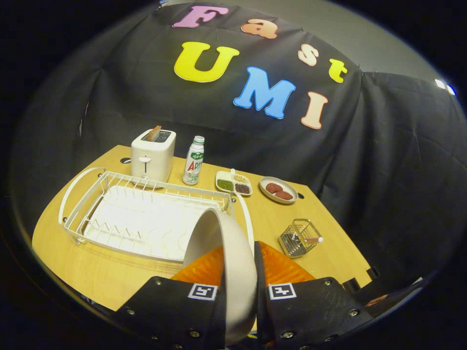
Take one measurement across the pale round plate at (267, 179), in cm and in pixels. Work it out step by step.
True size: about 20.8 cm
Edges: (259, 181), (296, 199)
Size in the image = sqrt((296 - 259)^2 + (199 - 181)^2) = 41 px
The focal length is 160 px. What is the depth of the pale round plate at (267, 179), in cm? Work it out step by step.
Depth = focal length * true size / size in the image = 160 * 20.8 / 41 = 81.2 cm
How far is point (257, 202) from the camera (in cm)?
62.6
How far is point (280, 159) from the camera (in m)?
1.031
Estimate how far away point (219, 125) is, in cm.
81.4
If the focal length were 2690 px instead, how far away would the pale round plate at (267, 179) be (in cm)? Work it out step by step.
Depth = focal length * true size / size in the image = 2690 * 20.8 / 41 = 1364.7 cm
